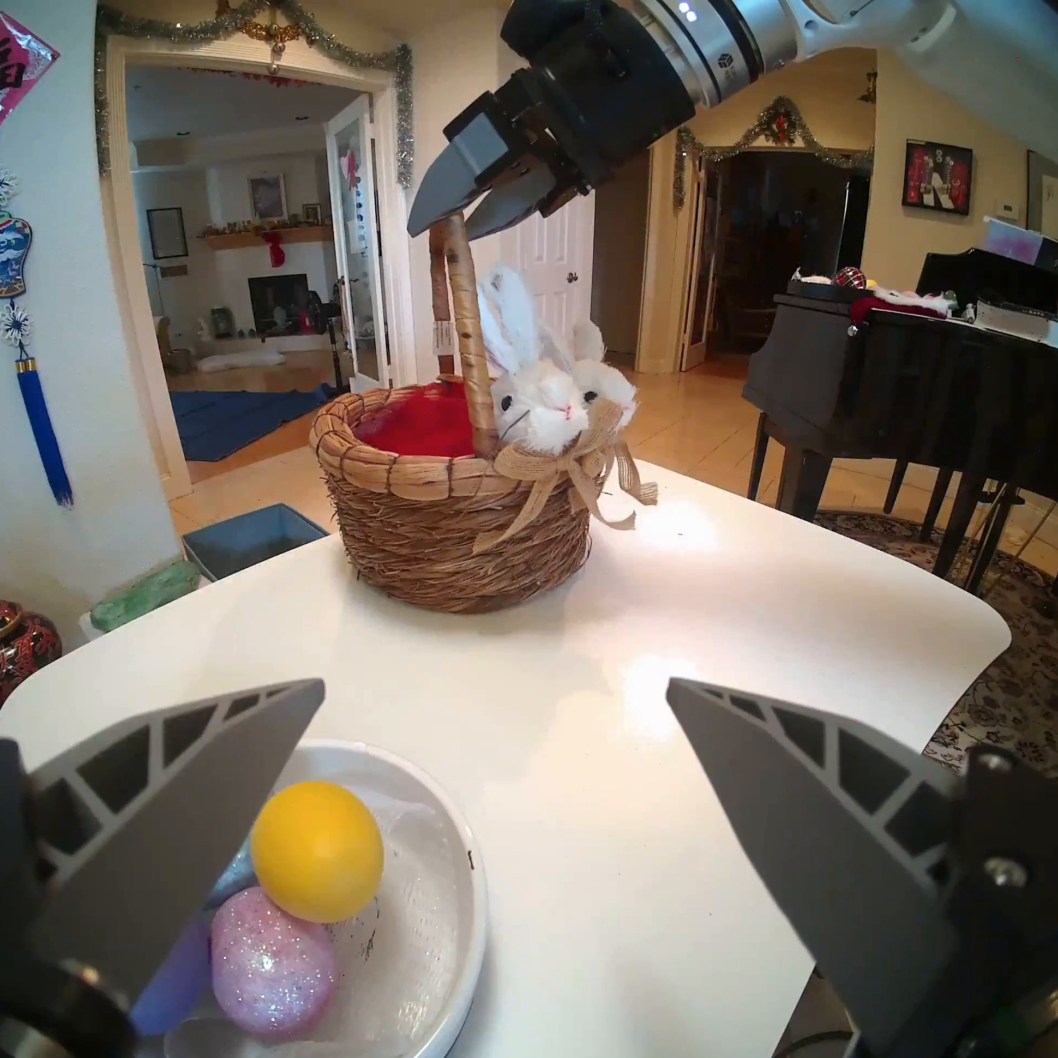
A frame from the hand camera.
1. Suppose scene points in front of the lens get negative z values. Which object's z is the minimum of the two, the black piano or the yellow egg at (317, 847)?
The black piano
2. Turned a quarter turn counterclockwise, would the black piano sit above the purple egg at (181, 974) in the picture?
Yes
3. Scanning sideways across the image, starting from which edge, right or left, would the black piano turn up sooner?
Right
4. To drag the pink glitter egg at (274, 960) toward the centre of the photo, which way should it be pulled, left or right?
Right
